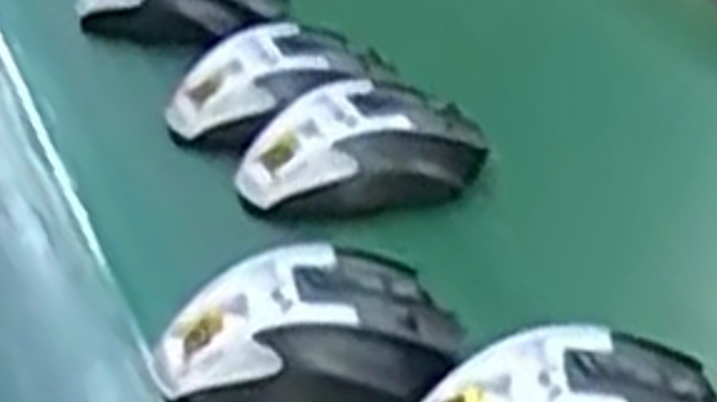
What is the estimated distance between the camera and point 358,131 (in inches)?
32.05

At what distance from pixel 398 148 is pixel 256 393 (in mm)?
174

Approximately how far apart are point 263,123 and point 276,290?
0.173 m

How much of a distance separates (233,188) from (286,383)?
181 millimetres

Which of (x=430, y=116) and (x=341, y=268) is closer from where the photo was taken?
(x=341, y=268)

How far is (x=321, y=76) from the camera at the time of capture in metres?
0.858

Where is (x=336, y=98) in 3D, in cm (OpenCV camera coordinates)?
(-1.1, -4.8, 84.3)

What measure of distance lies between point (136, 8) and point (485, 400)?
42.3 cm

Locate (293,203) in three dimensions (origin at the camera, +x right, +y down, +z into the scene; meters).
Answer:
(-0.029, 0.001, 0.808)

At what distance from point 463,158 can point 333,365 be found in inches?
7.30

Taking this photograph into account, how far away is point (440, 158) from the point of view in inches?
32.21

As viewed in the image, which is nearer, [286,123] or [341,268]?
[341,268]

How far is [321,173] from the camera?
807mm

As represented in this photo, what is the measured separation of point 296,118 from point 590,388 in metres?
0.250

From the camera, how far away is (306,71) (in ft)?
2.820

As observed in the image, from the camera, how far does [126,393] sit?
0.692 metres

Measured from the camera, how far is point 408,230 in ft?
2.637

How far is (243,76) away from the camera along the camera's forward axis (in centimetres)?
87.1

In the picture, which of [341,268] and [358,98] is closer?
[341,268]

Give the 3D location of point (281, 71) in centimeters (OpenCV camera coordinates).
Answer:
(-3.8, -6.3, 86.7)

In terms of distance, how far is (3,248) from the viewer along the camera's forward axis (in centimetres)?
80.3
